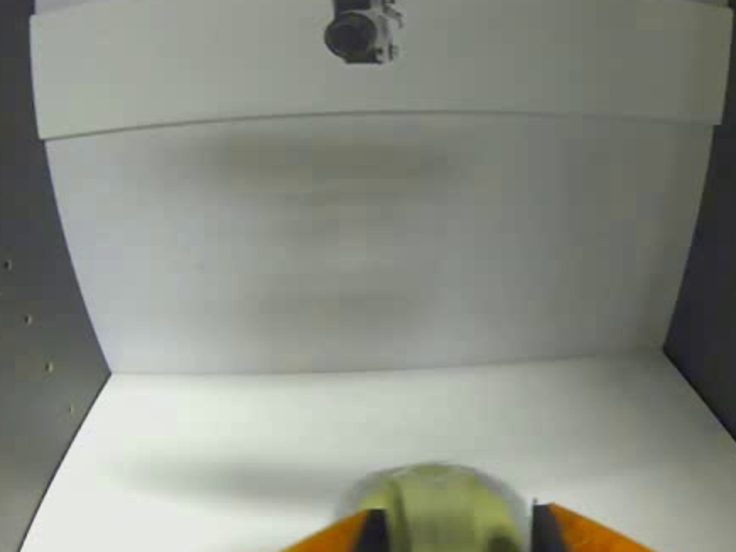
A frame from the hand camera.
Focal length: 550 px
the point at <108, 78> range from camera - 23.2 centimetres
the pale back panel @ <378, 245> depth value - 27.6 centimetres
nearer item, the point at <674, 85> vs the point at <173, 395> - The point at <674, 85>
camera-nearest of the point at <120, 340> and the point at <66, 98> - The point at <66, 98>
